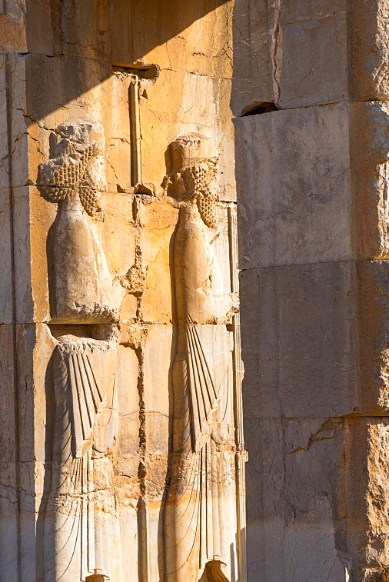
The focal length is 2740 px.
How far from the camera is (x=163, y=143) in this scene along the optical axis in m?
18.4

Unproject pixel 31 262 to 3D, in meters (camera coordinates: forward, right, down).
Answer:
(16.43, -0.97, -0.17)

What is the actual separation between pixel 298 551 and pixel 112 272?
16.4 ft

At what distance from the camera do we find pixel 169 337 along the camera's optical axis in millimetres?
18345

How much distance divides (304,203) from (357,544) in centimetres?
165

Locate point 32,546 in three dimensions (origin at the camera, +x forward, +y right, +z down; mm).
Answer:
(16367, -965, 1521)

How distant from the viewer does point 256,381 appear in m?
13.3

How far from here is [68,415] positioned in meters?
16.6

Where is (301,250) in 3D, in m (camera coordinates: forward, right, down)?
(13.08, 0.51, -0.19)

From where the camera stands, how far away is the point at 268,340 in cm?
1323

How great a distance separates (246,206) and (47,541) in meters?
3.73

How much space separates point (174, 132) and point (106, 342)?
201 cm

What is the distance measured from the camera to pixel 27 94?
16.5 m

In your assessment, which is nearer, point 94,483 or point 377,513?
point 377,513

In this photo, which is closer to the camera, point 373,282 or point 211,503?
point 373,282

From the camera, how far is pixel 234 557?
60.6 feet

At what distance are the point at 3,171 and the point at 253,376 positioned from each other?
12.4 ft

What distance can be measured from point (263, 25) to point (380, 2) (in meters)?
0.73

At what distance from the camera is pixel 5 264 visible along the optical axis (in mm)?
16630

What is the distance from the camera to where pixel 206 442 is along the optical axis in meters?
18.3

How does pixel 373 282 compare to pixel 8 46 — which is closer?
pixel 373 282
